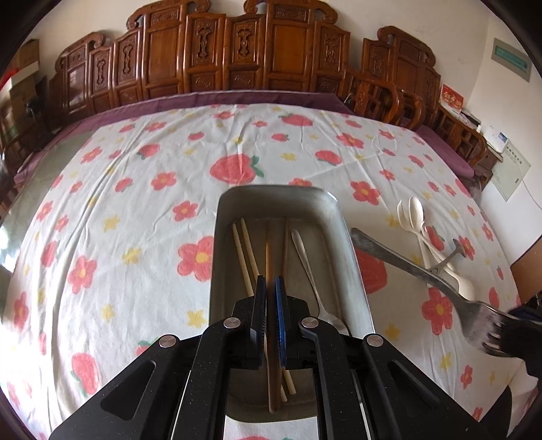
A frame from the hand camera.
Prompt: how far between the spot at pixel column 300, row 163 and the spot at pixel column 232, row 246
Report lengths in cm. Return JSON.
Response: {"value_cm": 19}

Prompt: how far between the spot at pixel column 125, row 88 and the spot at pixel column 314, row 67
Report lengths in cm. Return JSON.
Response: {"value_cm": 111}

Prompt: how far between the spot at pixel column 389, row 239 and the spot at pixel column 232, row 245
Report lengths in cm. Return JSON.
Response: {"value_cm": 21}

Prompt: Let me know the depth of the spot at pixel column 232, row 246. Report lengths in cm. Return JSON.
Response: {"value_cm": 23}

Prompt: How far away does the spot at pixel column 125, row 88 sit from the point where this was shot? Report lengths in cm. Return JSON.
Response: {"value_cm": 79}

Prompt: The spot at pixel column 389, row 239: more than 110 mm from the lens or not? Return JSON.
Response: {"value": true}

